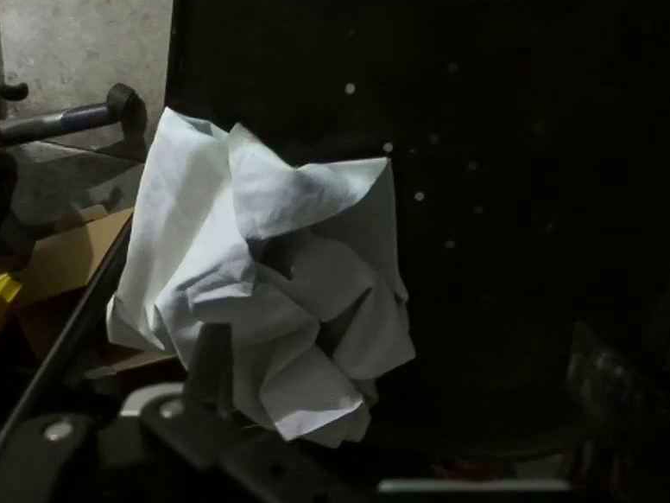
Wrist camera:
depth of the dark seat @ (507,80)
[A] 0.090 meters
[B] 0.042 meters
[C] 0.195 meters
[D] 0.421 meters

D

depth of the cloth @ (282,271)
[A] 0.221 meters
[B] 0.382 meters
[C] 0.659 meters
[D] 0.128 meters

B

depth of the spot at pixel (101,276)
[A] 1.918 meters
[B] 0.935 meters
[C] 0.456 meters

C

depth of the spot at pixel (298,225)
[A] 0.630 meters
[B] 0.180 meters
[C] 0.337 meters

C

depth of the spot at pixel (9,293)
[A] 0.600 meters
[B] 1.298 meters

B

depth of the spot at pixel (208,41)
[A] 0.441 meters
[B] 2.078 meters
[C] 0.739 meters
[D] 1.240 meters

A

